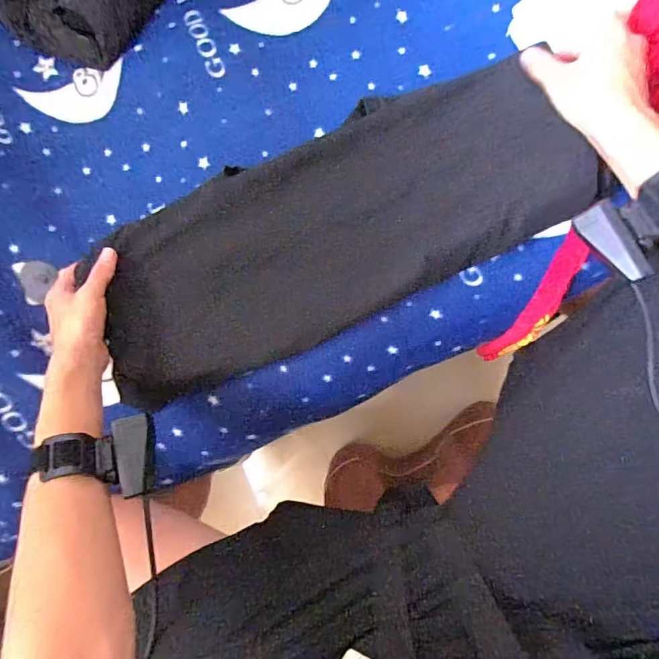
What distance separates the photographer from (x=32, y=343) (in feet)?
1.641

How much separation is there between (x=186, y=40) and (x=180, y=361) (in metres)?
0.391

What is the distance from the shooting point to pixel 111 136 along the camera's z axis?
1.807 feet

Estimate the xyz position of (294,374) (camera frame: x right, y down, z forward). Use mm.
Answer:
(-40, 51, 498)

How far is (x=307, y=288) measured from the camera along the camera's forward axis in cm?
48.8

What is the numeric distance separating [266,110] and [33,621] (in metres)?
0.528

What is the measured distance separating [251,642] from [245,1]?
0.709 metres

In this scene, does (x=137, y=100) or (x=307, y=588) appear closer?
(x=307, y=588)

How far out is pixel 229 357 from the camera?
1.644ft

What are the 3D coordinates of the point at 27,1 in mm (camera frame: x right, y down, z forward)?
(-387, -422, 565)

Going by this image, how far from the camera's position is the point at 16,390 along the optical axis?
0.487m

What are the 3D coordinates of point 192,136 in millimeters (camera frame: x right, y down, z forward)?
(-167, -235, 537)

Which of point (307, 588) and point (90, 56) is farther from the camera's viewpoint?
point (90, 56)

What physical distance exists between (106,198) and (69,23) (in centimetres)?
22.3

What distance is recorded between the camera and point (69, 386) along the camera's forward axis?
15.39 inches

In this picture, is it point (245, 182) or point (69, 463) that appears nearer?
point (69, 463)

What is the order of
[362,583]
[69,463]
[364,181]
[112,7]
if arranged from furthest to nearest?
1. [112,7]
2. [364,181]
3. [362,583]
4. [69,463]

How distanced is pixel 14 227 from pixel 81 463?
312 mm

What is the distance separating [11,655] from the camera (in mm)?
282

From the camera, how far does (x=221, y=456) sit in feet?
1.777

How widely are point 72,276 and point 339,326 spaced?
0.296 m

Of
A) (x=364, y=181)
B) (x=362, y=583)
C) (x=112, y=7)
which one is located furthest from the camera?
(x=112, y=7)

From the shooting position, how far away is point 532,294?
48.4cm
